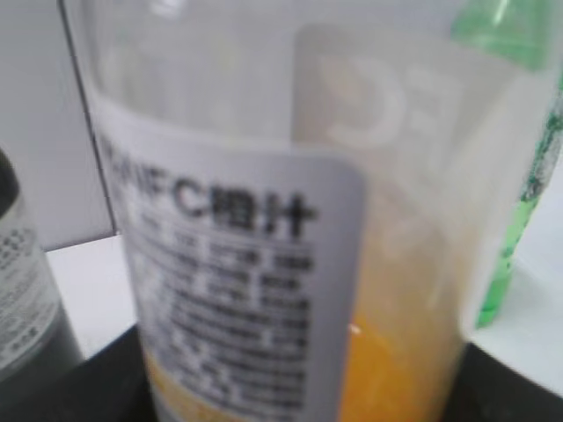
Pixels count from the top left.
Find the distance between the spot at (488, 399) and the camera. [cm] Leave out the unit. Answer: 6.6
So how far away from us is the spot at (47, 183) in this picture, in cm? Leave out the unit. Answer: 31.1
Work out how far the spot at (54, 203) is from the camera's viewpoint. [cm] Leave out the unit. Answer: 32.0
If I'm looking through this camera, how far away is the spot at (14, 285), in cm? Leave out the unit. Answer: 14.9
